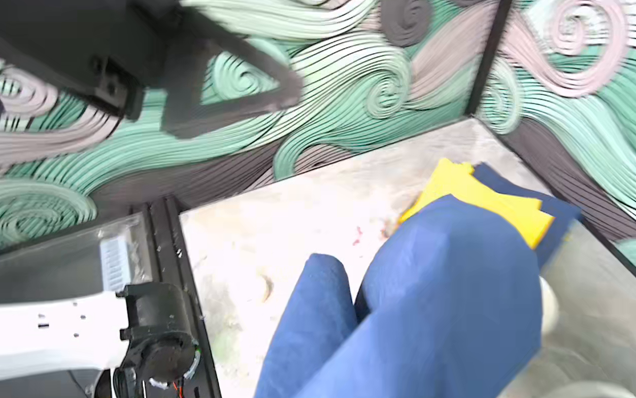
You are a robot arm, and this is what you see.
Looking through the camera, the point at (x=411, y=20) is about 66.5 cm away.
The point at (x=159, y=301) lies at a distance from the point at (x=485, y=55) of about 80.1 cm.
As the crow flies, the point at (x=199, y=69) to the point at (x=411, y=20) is 58.7 cm.
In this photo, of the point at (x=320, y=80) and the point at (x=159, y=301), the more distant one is the point at (x=320, y=80).
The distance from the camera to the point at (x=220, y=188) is 75.9 cm.
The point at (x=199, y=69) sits 19.8 cm from the camera.
